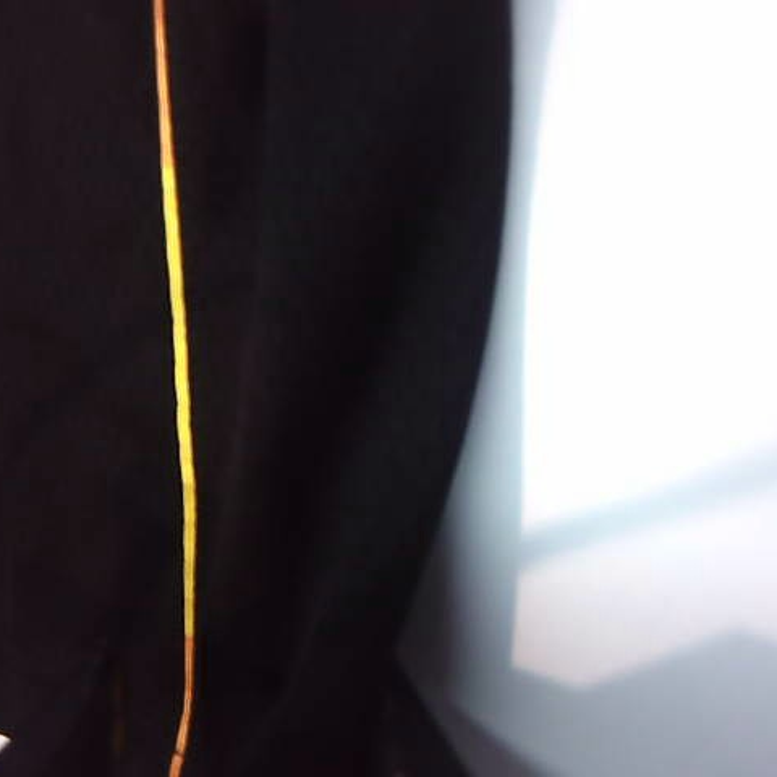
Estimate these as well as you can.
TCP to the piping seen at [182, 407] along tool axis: 4.9 cm
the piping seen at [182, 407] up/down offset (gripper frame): 0.9 cm up
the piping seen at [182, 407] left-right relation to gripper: left
